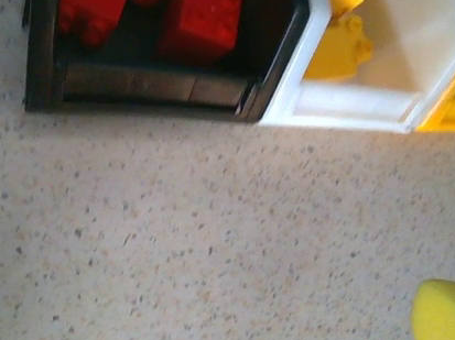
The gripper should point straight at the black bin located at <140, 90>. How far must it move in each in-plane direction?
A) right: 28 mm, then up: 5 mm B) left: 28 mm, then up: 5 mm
B)
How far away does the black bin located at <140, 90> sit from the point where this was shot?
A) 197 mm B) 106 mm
A)
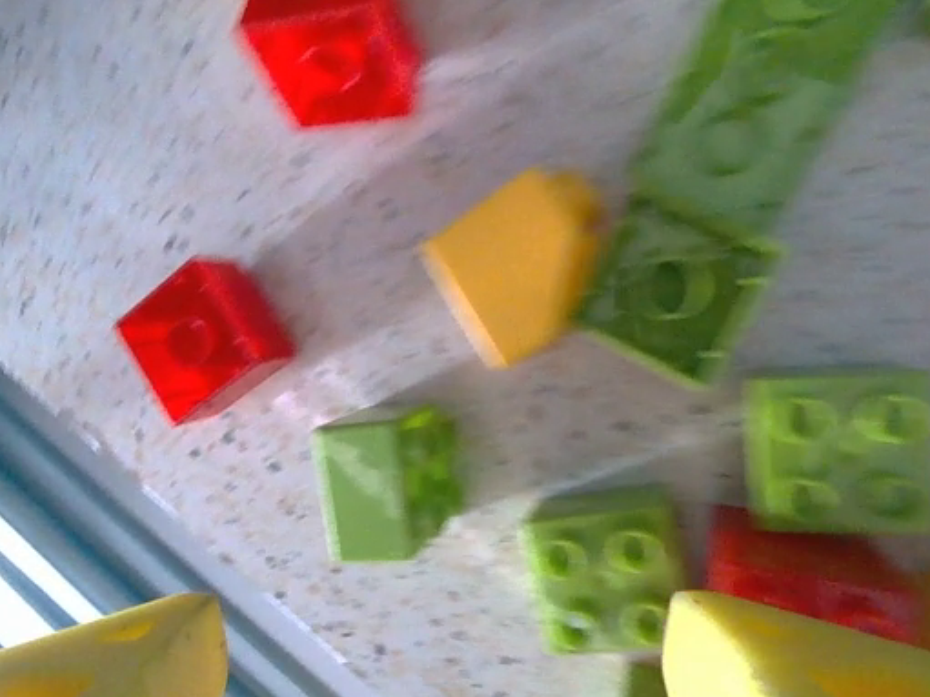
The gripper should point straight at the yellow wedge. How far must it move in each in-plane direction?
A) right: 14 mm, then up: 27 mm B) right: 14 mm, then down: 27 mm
A)
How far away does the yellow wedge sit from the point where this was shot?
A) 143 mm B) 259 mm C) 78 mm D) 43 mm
A)
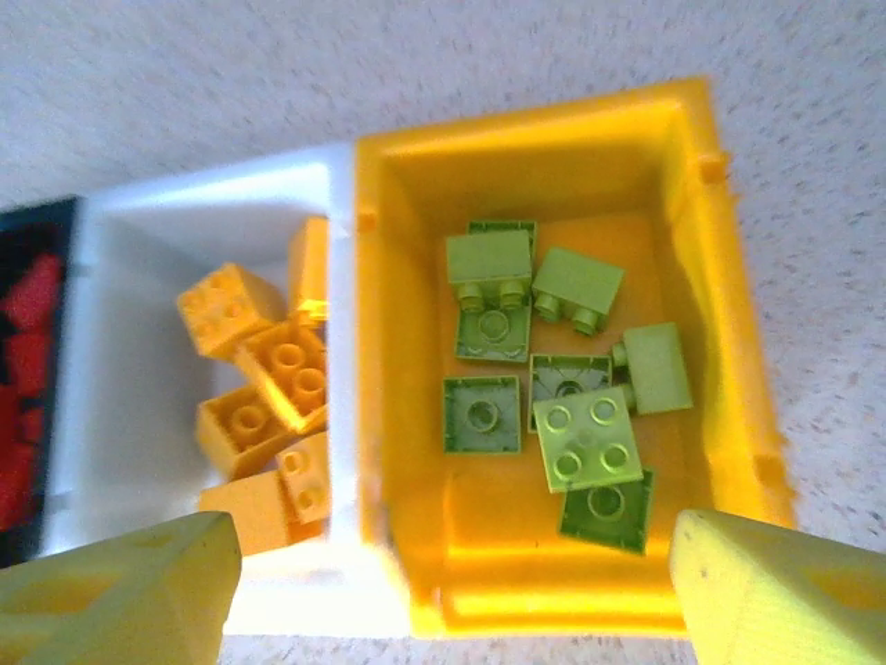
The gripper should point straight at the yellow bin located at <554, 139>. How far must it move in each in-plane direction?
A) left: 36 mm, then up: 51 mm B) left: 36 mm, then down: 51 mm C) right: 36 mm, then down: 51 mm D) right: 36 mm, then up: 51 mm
D)
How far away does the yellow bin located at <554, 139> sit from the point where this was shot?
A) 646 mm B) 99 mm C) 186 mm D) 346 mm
C)
